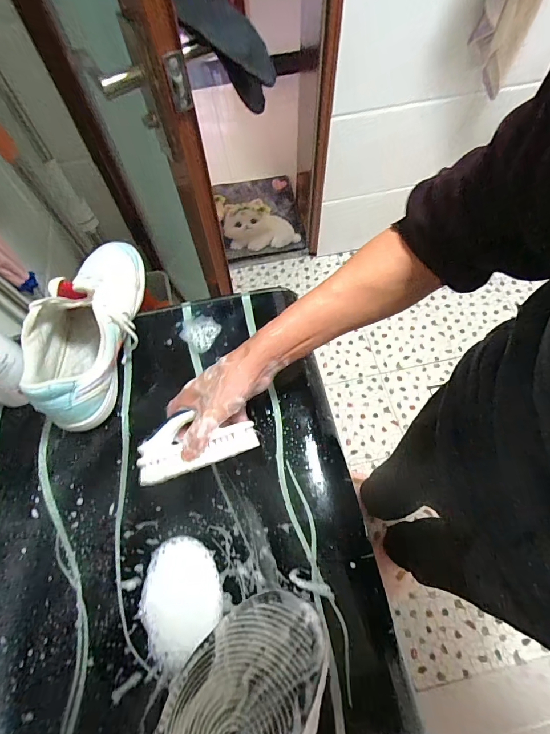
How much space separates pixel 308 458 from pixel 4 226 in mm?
699

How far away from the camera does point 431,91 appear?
1.05m

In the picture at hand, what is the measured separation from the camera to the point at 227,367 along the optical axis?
1.236 feet

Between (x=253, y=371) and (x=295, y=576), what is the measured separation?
0.23 meters

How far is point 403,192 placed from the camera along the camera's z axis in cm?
132.4

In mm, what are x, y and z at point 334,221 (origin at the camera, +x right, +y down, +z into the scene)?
(230, -560, 1405)

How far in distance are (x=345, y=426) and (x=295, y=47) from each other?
2.07 meters

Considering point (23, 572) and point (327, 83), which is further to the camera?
point (327, 83)

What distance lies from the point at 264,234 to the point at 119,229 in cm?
63.6

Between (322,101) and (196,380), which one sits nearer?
(196,380)

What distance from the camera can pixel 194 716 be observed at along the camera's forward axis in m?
0.28

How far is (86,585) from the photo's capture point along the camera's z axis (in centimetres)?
46.4

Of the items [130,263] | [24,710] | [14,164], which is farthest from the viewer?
[14,164]

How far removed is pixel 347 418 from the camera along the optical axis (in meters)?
1.29

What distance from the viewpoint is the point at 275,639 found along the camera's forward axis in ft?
0.98

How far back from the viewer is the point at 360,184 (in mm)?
1329

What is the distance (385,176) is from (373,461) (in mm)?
1014

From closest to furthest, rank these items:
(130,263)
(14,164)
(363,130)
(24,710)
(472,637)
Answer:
(24,710), (130,263), (14,164), (472,637), (363,130)

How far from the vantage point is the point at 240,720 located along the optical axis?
0.889ft

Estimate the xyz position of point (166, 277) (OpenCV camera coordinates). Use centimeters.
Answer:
(-38.9, -32.1, 130.4)

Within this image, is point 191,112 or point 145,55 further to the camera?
point 191,112

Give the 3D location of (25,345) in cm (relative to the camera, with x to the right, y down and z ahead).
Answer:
(-28.9, -2.5, 42.3)

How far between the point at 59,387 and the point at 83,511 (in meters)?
0.18
